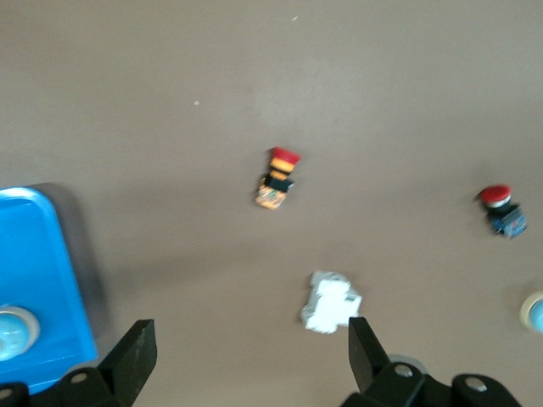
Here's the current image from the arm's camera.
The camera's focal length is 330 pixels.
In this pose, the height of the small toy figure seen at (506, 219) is 31 mm.
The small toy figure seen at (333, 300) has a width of 71 mm.
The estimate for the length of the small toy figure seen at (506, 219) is 84 mm.
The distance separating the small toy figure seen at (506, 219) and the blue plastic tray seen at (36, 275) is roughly 664 mm.
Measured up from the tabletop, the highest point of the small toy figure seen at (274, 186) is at 32 mm.
